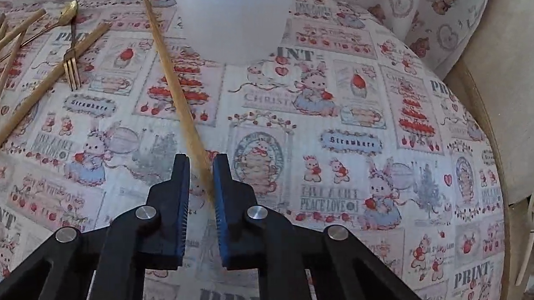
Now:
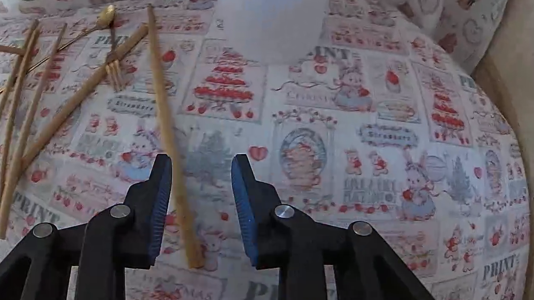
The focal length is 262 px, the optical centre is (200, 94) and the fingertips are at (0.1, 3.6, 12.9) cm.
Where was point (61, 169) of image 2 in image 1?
[17, 168]
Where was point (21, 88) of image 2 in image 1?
out of view
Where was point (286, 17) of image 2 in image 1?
[246, 15]
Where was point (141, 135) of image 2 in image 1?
[94, 136]
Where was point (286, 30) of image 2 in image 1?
[246, 29]
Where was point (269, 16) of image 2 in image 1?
[229, 14]
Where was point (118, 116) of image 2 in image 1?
[73, 116]
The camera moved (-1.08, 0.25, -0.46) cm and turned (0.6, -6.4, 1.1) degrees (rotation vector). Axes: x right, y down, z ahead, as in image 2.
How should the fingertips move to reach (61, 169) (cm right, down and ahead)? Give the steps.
In image 1: (17, 168)
Lens distortion: too large to triangulate
Estimated depth ≈ 16.3 cm
Right of the camera ≈ -10.0 cm
Down from the camera ≈ 5.4 cm
From the fingertips = (right, down, depth) - fingertips = (-10.0, 5.4, 16.3) - (0.1, 3.6, 12.9) = (-10.1, 1.8, 3.4) cm
Between the fingers? no
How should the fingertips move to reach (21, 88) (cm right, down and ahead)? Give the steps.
In image 1: out of view, so can't triangulate
Estimated depth ≈ 22.7 cm
Right of the camera ≈ -18.7 cm
Down from the camera ≈ -0.6 cm
From the fingertips = (right, down, depth) - fingertips = (-18.7, -0.6, 22.7) - (0.1, 3.6, 12.9) = (-18.8, -4.2, 9.8) cm
Between the fingers? no
